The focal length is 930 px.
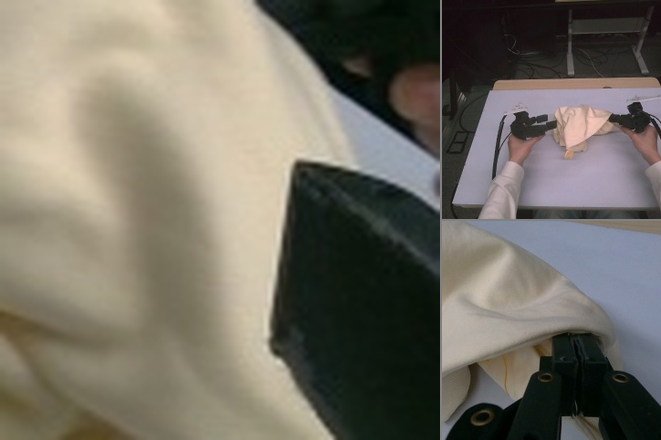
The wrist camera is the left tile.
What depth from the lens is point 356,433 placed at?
0.318 feet

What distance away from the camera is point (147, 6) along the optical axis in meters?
0.171

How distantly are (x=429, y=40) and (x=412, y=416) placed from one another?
0.223 metres

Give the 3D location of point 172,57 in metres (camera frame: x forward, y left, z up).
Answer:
(0.170, 0.009, 0.029)

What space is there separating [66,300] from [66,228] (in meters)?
0.012

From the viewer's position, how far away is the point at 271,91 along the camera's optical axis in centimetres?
18.2

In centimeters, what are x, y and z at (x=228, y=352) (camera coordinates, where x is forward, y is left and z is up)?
(16.0, -0.1, -2.2)

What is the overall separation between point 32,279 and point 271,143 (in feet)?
0.178

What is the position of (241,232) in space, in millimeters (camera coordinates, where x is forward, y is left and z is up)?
(163, -3, -2)

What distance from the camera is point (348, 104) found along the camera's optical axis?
58.1 cm

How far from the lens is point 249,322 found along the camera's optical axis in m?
0.162

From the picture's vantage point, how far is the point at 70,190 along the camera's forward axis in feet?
0.495

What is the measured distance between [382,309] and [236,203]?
2.91 inches

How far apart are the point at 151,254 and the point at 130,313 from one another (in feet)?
0.035

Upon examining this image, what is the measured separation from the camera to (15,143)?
0.147 meters

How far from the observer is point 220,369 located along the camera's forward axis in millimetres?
160

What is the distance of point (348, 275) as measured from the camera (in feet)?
0.320

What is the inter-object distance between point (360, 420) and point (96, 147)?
76 mm
